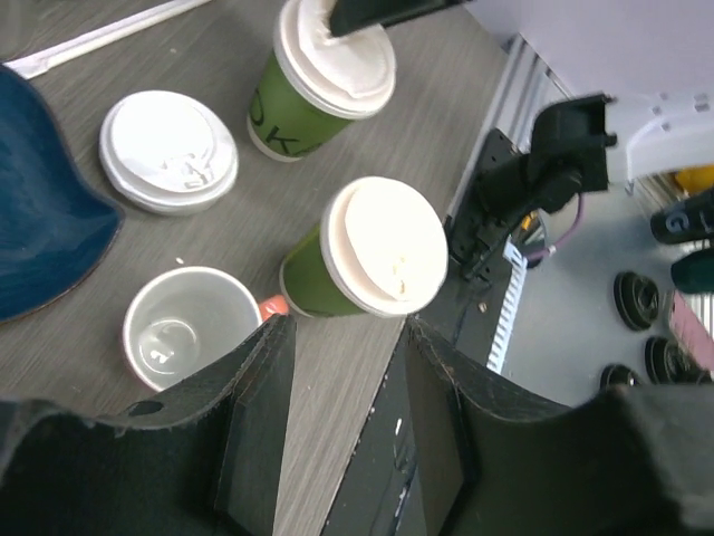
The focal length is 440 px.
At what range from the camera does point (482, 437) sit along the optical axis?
60 mm

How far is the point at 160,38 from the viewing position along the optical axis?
0.343m

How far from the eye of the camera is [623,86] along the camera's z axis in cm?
66.4

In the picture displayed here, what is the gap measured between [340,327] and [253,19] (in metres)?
0.290

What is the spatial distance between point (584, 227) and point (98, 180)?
587mm

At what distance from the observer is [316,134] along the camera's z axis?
12.61 inches

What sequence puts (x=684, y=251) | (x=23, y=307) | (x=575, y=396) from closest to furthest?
(x=23, y=307), (x=575, y=396), (x=684, y=251)

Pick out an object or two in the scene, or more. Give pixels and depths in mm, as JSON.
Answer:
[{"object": "mug", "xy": [184, 329], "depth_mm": 297}]

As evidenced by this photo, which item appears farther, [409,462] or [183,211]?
[409,462]

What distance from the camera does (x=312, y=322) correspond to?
0.355 meters

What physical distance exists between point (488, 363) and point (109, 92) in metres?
0.405

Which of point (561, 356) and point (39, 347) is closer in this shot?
point (39, 347)

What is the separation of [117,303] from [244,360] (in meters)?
0.223

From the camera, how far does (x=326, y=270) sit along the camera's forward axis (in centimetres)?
26.6

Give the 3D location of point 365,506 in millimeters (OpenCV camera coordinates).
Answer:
(6, 183, 339)

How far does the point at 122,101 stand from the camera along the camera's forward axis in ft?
0.953

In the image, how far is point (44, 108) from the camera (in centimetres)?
26.1

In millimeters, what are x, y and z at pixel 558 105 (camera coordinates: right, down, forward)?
(186, -153, 404)
